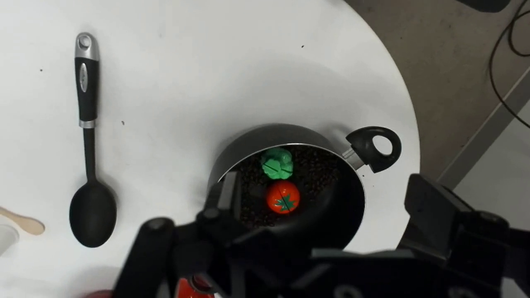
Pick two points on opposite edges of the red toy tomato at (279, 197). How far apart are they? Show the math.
Real span ≈ 5.6 cm
Opposite edges: (266, 197), (299, 197)
Span in the image = 299 - 266 = 33 px
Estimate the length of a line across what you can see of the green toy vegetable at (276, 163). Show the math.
Real span ≈ 5.2 cm
Opposite edges: (261, 163), (292, 163)
Span in the image = 292 - 261 = 31 px
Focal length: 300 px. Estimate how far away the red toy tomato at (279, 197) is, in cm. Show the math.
Depth = focal length × real span / span in the image = 300 × 5.6 / 33 = 50.9 cm
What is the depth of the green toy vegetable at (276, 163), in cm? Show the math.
Depth = focal length × real span / span in the image = 300 × 5.2 / 31 = 50.3 cm
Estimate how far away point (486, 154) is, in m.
1.543
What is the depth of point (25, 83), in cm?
43.0
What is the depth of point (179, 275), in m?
0.111
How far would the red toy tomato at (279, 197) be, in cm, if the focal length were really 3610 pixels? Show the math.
Depth = focal length × real span / span in the image = 3610 × 5.6 / 33 = 612.6 cm
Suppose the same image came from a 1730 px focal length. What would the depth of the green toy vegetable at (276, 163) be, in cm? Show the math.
Depth = focal length × real span / span in the image = 1730 × 5.2 / 31 = 290.2 cm
